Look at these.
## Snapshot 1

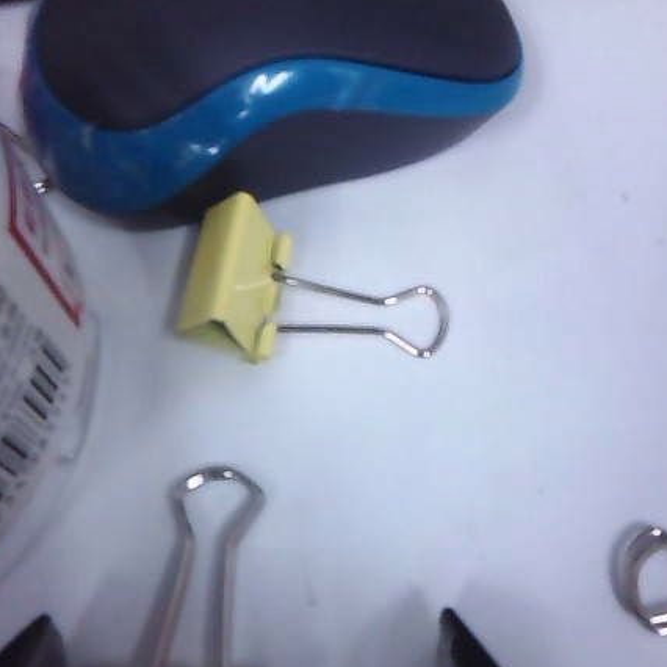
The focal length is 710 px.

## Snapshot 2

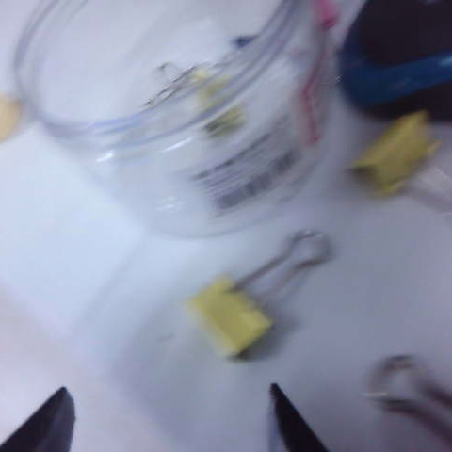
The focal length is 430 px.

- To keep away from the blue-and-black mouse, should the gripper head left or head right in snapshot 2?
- left
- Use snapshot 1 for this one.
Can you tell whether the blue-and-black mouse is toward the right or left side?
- left
